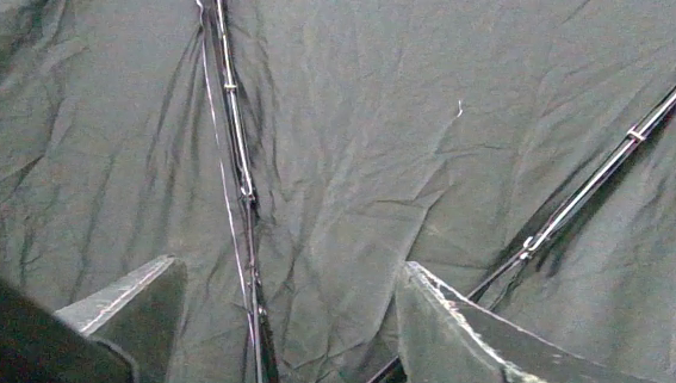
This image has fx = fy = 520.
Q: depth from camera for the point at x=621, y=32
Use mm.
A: ~311 mm
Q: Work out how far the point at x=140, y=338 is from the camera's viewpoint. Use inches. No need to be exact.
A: ~4 in
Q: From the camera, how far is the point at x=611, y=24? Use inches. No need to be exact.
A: ~12 in
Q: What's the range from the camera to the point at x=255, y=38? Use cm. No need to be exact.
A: ~34 cm
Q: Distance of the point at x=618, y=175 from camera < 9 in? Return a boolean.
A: false
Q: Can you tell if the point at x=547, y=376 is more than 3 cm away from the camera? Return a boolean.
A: true
